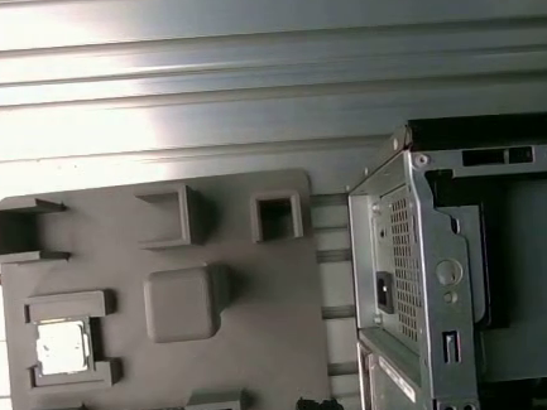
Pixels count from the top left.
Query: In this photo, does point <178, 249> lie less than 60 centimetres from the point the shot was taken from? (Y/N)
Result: Y
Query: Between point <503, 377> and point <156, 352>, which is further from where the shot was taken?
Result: point <156, 352>
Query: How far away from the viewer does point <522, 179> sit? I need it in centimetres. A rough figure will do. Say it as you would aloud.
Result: nineteen centimetres
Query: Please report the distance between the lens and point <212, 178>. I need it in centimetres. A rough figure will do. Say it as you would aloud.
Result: thirty-five centimetres
